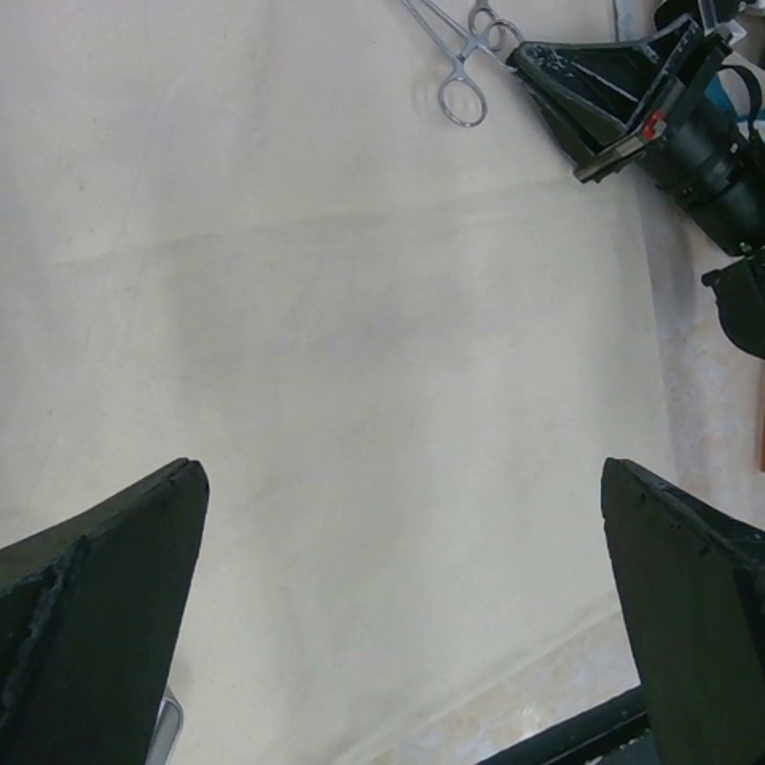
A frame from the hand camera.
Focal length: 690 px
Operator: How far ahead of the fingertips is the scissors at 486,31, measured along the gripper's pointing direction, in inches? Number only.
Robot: 14.1
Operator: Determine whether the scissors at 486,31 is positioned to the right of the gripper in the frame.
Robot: yep
